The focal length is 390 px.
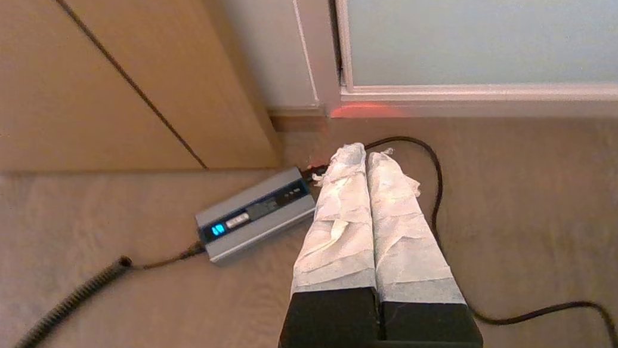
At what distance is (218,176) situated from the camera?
0.834 meters

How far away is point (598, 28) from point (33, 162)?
1.074 meters

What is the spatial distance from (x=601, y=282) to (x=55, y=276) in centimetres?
102.2

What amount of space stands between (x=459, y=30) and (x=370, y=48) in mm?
149

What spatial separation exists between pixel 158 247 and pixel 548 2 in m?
0.803

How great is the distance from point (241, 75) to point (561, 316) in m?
0.646

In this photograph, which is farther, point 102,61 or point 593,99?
point 593,99

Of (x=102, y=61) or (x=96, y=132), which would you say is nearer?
(x=102, y=61)

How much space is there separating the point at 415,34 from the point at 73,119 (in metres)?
0.590

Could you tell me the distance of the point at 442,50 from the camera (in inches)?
26.50

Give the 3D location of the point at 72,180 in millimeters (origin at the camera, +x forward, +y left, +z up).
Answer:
(884, 527, -14)

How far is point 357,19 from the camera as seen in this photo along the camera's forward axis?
0.628m

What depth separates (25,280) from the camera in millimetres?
798

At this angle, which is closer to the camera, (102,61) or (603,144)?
(102,61)

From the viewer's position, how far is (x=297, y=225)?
0.758 metres

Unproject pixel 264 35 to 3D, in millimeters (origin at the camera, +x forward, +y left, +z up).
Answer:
(632, 71, 224)

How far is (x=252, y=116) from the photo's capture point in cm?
63.3

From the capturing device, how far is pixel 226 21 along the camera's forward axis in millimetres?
499

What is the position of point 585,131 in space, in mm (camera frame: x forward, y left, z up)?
(761, -561, 86)

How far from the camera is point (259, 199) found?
2.420 ft

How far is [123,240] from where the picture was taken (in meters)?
0.804
